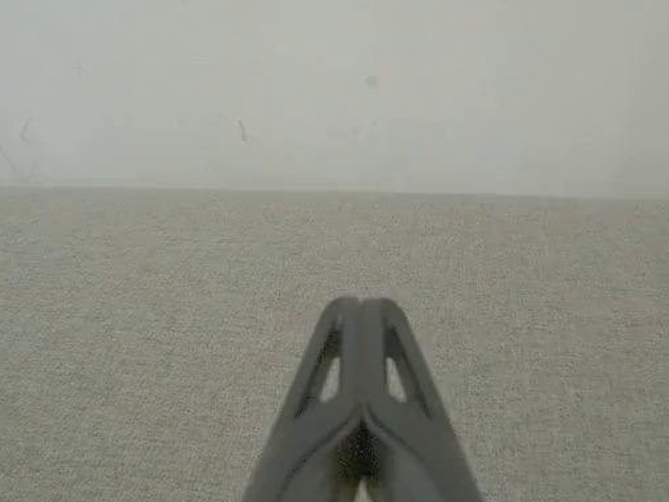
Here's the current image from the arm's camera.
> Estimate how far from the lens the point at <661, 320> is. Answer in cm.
32.0 cm
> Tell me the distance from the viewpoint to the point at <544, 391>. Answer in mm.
284 mm
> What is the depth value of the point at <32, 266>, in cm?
39.6 cm
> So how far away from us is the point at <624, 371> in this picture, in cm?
29.0 cm
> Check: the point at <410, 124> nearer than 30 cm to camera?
no
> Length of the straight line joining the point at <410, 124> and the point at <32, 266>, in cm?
33.6 cm
